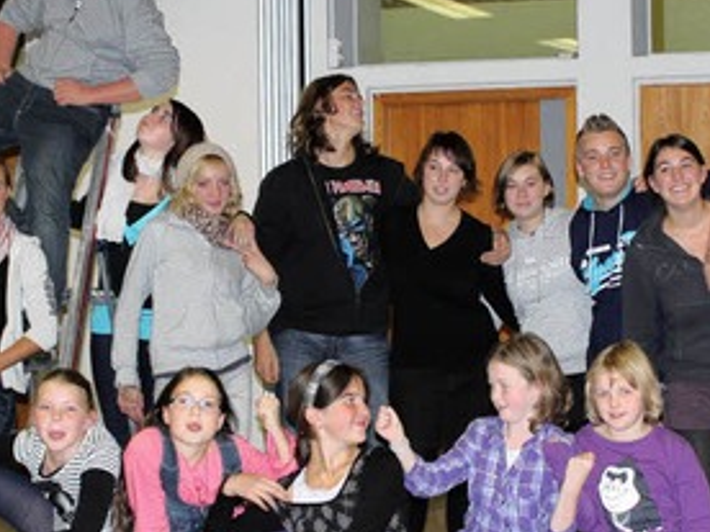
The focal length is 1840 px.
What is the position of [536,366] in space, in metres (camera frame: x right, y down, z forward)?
(0.50, 0.28, 5.08)

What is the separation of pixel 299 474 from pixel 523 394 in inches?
25.8

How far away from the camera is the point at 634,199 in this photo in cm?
611

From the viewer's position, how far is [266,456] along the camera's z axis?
5.25 meters

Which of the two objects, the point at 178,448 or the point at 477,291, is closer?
the point at 178,448

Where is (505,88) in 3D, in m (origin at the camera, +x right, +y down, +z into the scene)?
(0.83, -0.98, 10.21)

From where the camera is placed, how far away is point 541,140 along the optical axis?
33.4 feet

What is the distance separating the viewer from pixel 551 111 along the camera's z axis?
1017 centimetres

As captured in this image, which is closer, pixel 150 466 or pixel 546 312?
pixel 150 466

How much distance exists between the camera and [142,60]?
594 cm

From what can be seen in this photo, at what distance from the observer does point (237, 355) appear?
6.27 meters

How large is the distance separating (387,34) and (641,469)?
599 centimetres

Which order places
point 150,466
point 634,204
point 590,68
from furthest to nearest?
point 590,68, point 634,204, point 150,466

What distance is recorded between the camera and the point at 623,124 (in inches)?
390

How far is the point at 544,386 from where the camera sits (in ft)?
16.7

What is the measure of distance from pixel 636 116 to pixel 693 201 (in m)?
4.22

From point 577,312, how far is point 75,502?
72.3 inches

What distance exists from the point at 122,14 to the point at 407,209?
1191 mm

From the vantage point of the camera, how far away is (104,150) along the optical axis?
6409 mm

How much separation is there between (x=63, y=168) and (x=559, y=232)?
1690 millimetres

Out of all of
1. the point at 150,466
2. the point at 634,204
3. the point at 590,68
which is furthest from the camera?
the point at 590,68

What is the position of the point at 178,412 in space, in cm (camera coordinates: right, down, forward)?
(-49, 41, 514)

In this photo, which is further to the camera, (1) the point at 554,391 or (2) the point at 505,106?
(2) the point at 505,106
